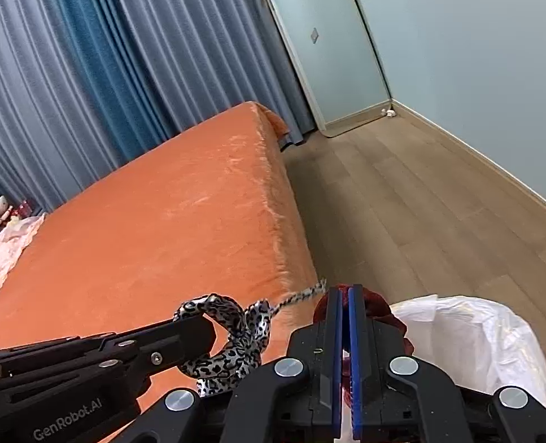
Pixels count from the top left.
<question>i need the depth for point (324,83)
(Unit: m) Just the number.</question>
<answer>2.0</answer>
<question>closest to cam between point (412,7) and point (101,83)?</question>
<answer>point (412,7)</answer>
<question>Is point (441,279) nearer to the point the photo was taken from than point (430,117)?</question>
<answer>yes</answer>
